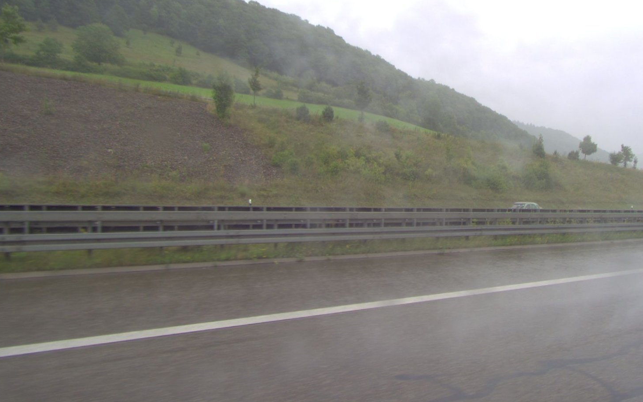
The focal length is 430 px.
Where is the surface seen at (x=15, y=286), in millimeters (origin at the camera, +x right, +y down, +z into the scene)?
(-5680, 1541, 8684)

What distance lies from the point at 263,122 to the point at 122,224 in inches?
1523

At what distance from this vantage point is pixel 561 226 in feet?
51.9

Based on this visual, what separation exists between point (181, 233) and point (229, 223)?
2356mm

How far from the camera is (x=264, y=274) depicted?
1067cm

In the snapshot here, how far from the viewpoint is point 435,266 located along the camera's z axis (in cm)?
1294

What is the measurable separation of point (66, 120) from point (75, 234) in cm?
3391

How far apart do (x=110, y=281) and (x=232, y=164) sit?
2912 cm

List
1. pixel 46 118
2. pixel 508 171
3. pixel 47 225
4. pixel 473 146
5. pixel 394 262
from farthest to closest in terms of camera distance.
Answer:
1. pixel 473 146
2. pixel 508 171
3. pixel 46 118
4. pixel 394 262
5. pixel 47 225

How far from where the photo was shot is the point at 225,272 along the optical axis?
1036 centimetres

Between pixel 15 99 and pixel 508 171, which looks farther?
pixel 508 171

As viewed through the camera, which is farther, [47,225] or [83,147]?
[83,147]

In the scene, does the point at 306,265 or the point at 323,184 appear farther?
the point at 323,184

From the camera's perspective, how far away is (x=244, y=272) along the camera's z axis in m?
10.4

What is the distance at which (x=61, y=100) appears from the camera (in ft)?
136

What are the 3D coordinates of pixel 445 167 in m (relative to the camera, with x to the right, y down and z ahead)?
(14.65, -3.78, 49.91)

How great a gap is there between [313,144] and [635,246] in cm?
4063

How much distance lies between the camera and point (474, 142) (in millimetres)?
63175

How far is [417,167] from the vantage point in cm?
4565

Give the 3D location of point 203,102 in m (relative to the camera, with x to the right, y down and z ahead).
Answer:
(-13.13, -10.56, 50.11)

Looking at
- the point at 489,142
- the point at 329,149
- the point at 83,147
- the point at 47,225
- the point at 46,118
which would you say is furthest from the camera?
the point at 489,142

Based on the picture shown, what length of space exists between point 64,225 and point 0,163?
2480 cm

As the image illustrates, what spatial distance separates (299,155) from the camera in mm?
40060
